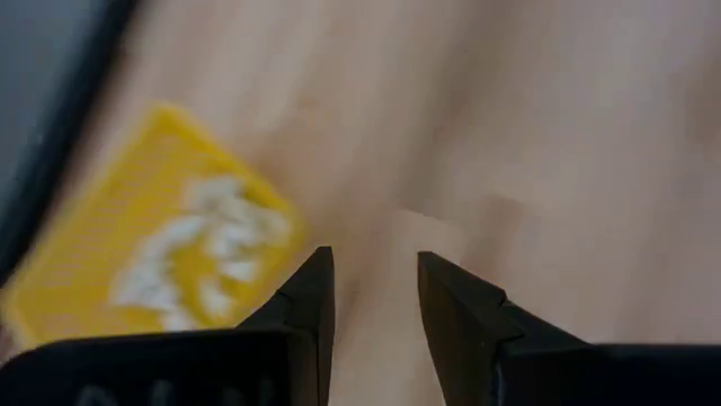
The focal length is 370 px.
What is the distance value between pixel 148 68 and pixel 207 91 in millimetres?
60

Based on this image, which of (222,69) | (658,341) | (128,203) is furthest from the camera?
(222,69)

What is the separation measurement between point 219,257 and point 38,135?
17.1cm

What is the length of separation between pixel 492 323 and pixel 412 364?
15.7cm

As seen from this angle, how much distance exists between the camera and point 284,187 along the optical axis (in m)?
0.241

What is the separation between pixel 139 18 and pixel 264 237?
8.42 inches

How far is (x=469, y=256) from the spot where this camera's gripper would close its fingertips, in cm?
11.4

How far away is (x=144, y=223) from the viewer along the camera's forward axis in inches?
9.36

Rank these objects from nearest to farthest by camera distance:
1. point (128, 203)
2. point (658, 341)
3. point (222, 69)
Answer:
point (658, 341) → point (128, 203) → point (222, 69)

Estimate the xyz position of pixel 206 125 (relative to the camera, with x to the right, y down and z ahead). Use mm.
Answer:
(-112, -58, 261)

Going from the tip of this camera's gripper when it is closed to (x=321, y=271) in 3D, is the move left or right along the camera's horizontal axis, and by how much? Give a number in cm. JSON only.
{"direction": "left", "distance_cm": 2.0}

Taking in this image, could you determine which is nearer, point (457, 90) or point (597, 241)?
point (597, 241)

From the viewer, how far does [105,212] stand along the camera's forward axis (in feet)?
0.699

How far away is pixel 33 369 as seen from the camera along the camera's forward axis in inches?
1.34

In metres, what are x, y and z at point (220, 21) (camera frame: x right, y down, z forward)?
(-0.107, -0.139, 0.272)

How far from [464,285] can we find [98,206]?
21.6cm

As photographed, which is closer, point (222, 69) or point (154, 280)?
point (154, 280)

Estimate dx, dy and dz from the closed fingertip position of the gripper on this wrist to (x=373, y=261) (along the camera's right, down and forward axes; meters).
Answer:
(-0.004, 0.014, 0.112)

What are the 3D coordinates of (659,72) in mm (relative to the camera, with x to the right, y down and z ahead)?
(168, -76, 205)

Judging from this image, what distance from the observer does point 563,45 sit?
0.218 metres

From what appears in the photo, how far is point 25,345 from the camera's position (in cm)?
19.5

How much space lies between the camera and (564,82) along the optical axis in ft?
0.703

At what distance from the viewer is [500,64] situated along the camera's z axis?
0.224 meters

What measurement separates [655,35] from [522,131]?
0.301ft

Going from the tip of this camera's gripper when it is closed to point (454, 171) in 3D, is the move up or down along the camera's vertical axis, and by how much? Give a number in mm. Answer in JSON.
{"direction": "up", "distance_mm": 40}

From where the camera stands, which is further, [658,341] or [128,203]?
[128,203]

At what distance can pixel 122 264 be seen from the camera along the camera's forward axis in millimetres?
240
